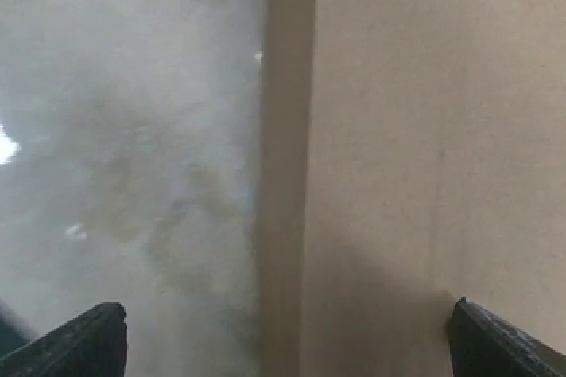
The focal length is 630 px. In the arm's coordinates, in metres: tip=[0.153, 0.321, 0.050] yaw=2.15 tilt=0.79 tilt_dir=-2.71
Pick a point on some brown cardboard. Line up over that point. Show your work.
Brown cardboard: pixel (482, 21)
Going straight down, the gripper lands at: (286, 317)
Error right in the picture ≈ 0.042 m
Error up in the picture ≈ 0.067 m
Picture right, in the arm's axes = (cos(yaw), sin(yaw)) = (cos(2.15), sin(2.15)) = (-0.547, 0.837)
Picture up, in the arm's axes = (-sin(yaw), cos(yaw)) = (-0.837, -0.547)
Move = error right * picture right + error up * picture up = 0.042 * (-0.547, 0.837) + 0.067 * (-0.837, -0.547) = (-0.079, -0.001) m
Target = tip + move = (0.153, 0.321) + (-0.079, -0.001) = (0.074, 0.320) m
Distance to move = sqrt((-0.079)^2 + (-0.001)^2) = 0.079 m
Lined up before the move (within 0.02 m)? 0.079 >= 0.02, so no
